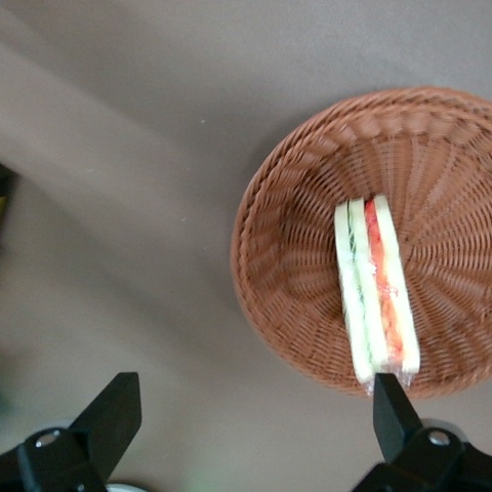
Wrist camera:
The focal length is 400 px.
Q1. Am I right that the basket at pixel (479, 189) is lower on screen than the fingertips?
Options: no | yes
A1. no

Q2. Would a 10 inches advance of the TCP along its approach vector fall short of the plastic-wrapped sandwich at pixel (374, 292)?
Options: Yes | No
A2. No

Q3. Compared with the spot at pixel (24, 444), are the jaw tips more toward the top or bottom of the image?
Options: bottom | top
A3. top

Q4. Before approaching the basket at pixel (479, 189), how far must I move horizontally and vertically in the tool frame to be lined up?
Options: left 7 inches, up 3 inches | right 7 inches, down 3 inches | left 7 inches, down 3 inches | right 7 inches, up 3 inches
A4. right 7 inches, up 3 inches

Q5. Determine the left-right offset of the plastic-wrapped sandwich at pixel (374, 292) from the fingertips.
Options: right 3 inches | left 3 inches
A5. right 3 inches

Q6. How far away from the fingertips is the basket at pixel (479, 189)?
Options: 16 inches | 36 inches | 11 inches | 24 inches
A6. 11 inches

